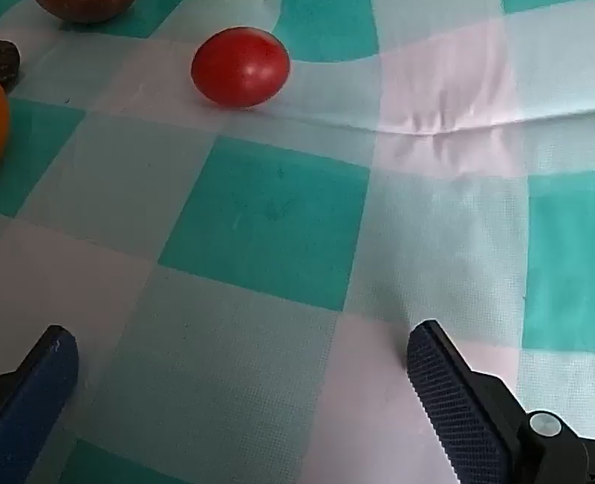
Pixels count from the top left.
What is the distance between the camera and the spot at (261, 376) in inches? Just the number. -> 4.1
How far off is the spot at (196, 375) from whoever took this picture in inches? Just the number. -> 4.1
Is the spot at (247, 215) more than 7 inches from where the picture was taken? -> no
